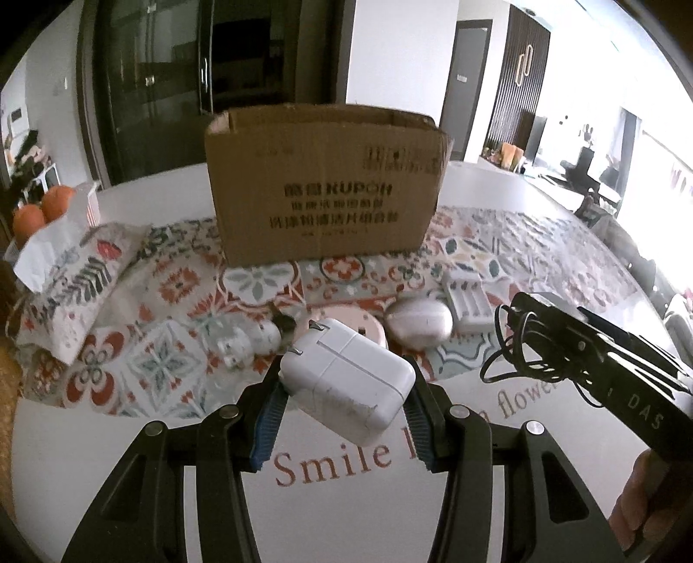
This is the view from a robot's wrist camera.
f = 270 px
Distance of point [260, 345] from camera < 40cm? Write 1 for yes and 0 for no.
1
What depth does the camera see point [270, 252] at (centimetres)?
26.5cm
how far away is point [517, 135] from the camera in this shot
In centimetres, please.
208.2cm
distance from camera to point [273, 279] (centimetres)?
26.6cm
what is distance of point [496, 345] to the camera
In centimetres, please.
23.0cm
